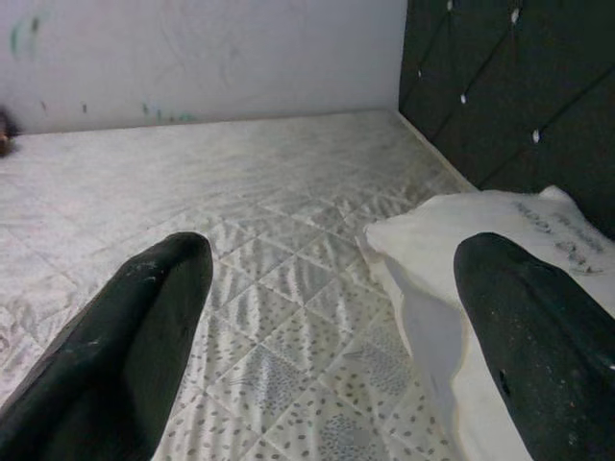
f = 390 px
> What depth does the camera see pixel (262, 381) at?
Seen from the camera, pixel (262, 381) lies at a depth of 49.5cm.
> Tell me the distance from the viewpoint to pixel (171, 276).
Seen from the camera, pixel (171, 276) lies at a depth of 7.6cm.
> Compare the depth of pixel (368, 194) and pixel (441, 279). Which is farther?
From the camera's viewpoint, the farther of pixel (368, 194) and pixel (441, 279) is pixel (368, 194).
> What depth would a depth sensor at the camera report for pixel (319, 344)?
The estimated depth of pixel (319, 344) from the camera is 54.2cm.
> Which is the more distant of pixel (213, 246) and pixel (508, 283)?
Measured from the camera, the farther of pixel (213, 246) and pixel (508, 283) is pixel (213, 246).
